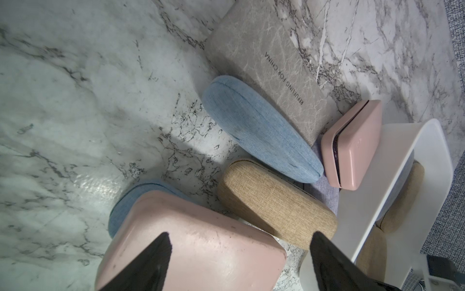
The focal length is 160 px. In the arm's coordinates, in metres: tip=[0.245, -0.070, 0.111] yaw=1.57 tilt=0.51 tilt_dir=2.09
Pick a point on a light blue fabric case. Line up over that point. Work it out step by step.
Light blue fabric case: pixel (241, 111)
Where the gripper would land: (197, 176)
Error right in the image: about 0.027 m
Error up in the image: about 0.068 m
Image right, in the arm's axes = (cos(yaw), sin(yaw)) = (cos(1.57), sin(1.57)) = (0.001, 1.000)
Image up, in the arm's axes = (-sin(yaw), cos(yaw)) = (-1.000, 0.001)
Move = error right * image right + error up * image up = 0.027 * (0.001, 1.000) + 0.068 * (-1.000, 0.001) = (-0.068, 0.027) m
New position = tip + move = (0.245, -0.070) + (-0.068, 0.027) = (0.177, -0.043) m
Length of the move = sqrt((-0.068)^2 + 0.027^2) = 0.073 m
Lined up before moving (within 0.02 m)? 0.073 >= 0.02, so no
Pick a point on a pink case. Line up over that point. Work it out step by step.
Pink case: pixel (351, 140)
Where the gripper would land: (197, 176)
Error right in the image: about 0.152 m
Error up in the image: about 0.039 m
Image right, in the arm's axes = (cos(yaw), sin(yaw)) = (cos(1.57), sin(1.57)) = (0.001, 1.000)
Image up, in the arm's axes = (-sin(yaw), cos(yaw)) = (-1.000, 0.001)
Move = error right * image right + error up * image up = 0.152 * (0.001, 1.000) + 0.039 * (-1.000, 0.001) = (-0.039, 0.152) m
New position = tip + move = (0.245, -0.070) + (-0.039, 0.152) = (0.206, 0.082) m
Length of the move = sqrt((-0.039)^2 + 0.152^2) = 0.157 m
Lined up before moving (within 0.02 m)? 0.157 >= 0.02, so no
